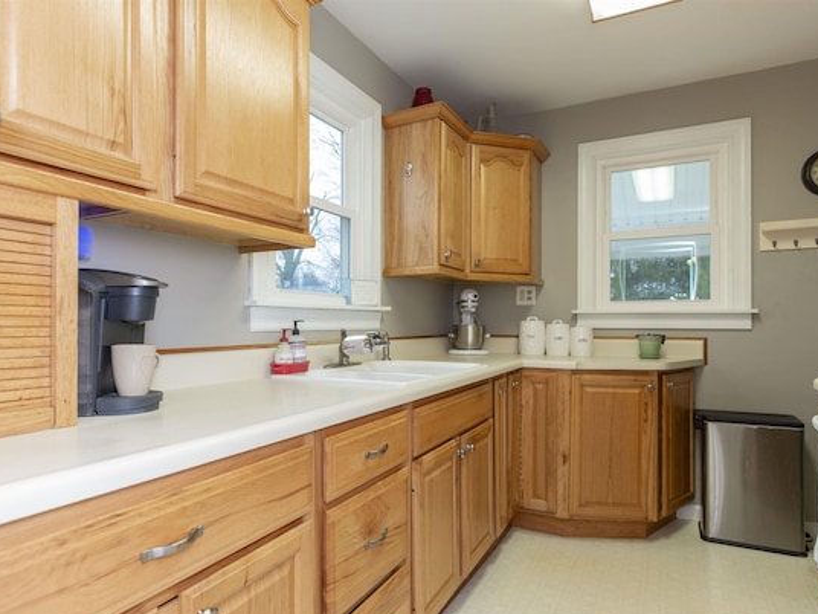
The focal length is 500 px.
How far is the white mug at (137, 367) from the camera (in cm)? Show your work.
Opposite edges: (135, 343), (135, 396)
Real size ≈ 11.4 cm
Size in the image = 396 − 343 = 53 px
Depth = focal length × real size / size in the image = 500 × 11.4 / 53 = 107.5 cm
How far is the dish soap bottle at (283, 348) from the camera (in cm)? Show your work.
Opposite edges: (289, 329), (277, 373)
Real size ≈ 16.6 cm
Size in the image = √((289 − 277)² + (373 − 329)²) = 46 px
Depth = focal length × real size / size in the image = 500 × 16.6 / 46 = 180.4 cm
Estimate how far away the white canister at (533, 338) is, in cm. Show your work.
Opposite edges: (532, 316), (532, 356)
Real size ≈ 24.3 cm
Size in the image = 356 − 316 = 40 px
Depth = focal length × real size / size in the image = 500 × 24.3 / 40 = 303.8 cm
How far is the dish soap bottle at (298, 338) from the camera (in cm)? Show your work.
Opposite edges: (294, 319), (300, 362)
Real size ≈ 15.8 cm
Size in the image = √((300 − 294)² + (362 − 319)²) = 43 px
Depth = focal length × real size / size in the image = 500 × 15.8 / 43 = 183.7 cm
